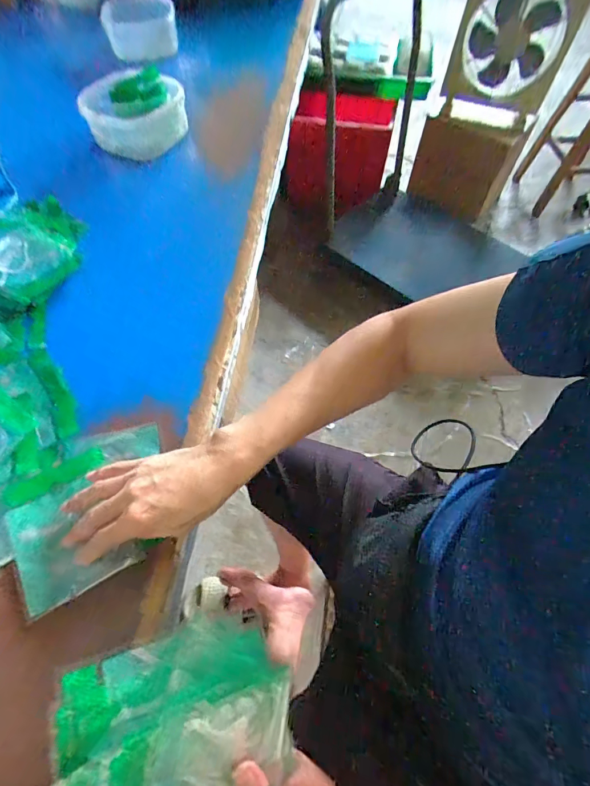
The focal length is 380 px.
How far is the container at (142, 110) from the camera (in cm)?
74.8
